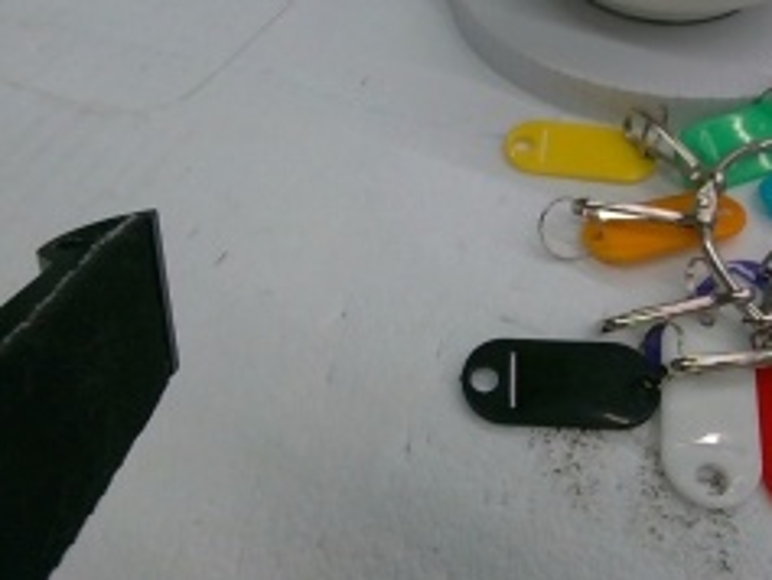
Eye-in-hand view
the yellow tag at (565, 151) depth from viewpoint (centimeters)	22.6
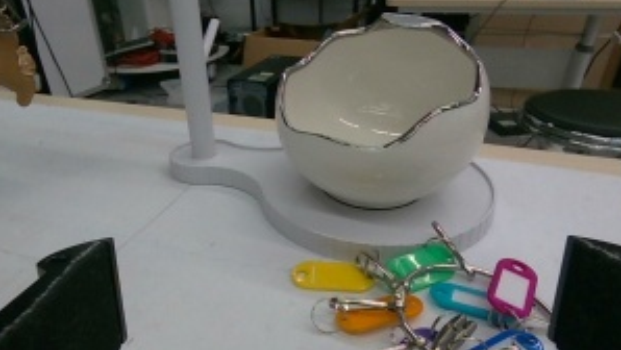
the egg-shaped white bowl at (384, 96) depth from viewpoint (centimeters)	33.2
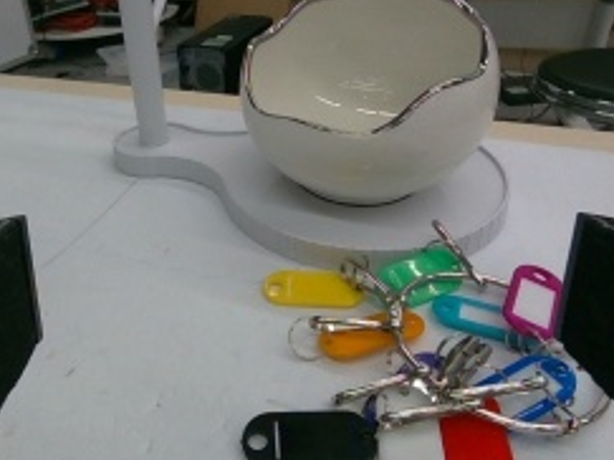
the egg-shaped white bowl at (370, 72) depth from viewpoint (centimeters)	33.5
